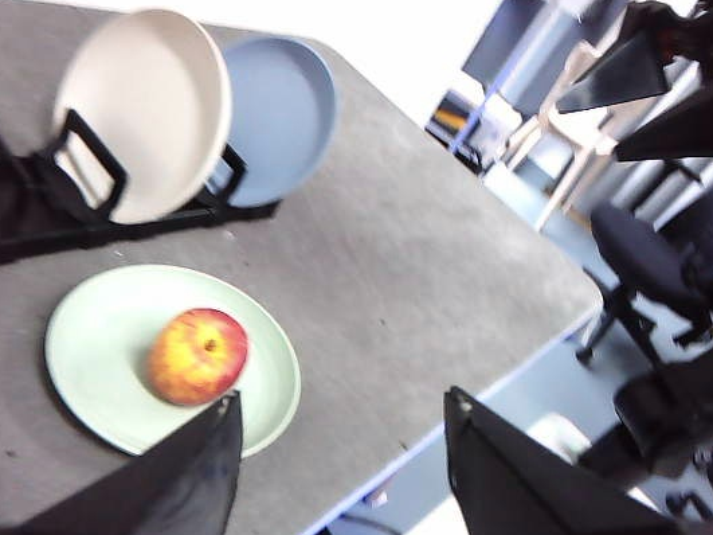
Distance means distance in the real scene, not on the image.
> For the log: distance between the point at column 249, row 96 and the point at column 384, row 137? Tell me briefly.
Somewhere around 41.0cm.
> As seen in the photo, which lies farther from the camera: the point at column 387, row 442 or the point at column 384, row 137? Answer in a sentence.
The point at column 384, row 137 lies farther out.
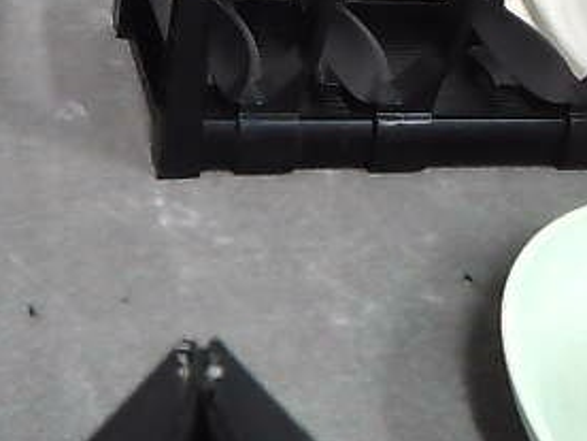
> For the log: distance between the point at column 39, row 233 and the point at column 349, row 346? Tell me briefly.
Somewhere around 10.4cm.
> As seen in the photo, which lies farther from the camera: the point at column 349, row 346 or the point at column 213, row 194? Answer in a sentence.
The point at column 213, row 194 lies farther out.
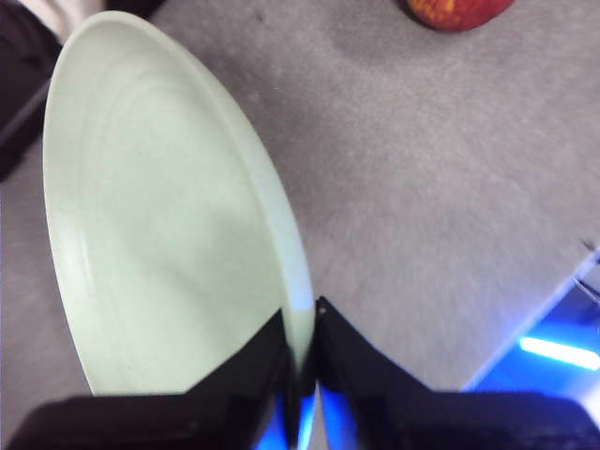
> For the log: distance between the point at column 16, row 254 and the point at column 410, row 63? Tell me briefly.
Somewhere around 30.7cm.
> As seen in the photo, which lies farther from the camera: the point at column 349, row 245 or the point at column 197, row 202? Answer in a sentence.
The point at column 349, row 245 lies farther out.
